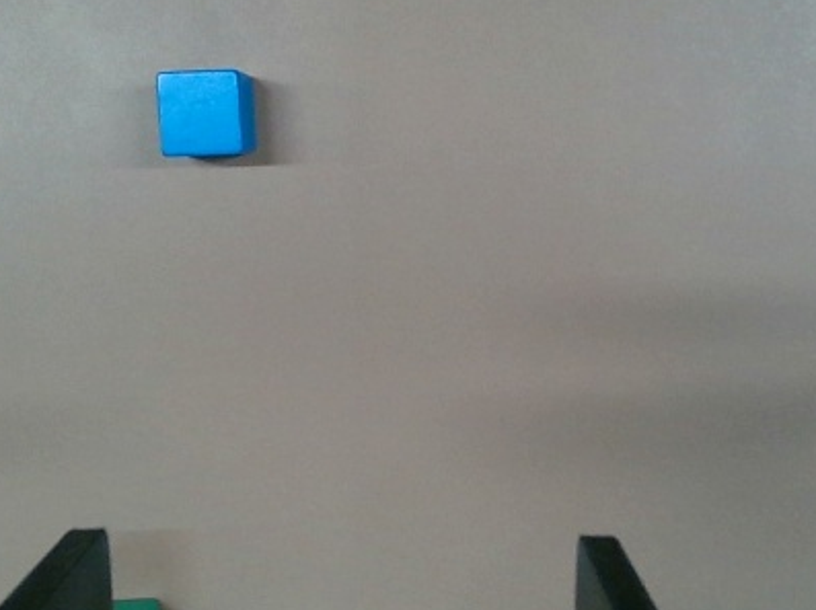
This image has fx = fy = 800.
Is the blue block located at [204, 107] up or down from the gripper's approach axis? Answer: Move up.
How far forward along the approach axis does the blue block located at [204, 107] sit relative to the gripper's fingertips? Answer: About 31.2 cm along the axis.
